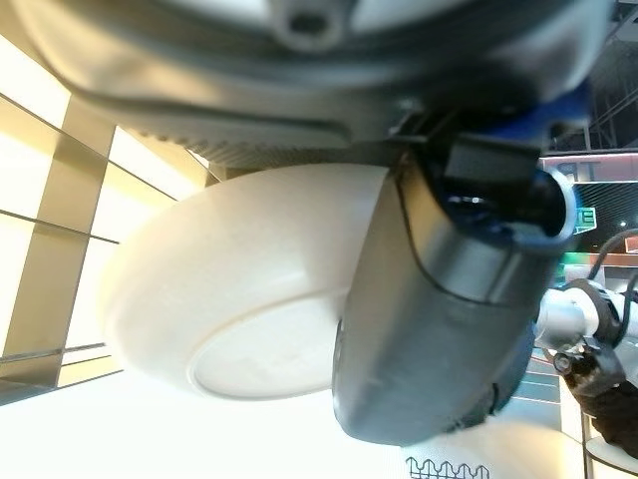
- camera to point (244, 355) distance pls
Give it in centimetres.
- roughly 11.9 cm
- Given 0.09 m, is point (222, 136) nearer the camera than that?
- yes
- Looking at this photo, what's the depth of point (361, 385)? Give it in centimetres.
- roughly 7.4 cm
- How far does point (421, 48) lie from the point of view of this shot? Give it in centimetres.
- roughly 4.8 cm
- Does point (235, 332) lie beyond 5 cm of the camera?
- yes
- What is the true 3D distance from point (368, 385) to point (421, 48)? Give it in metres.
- roughly 0.069 m
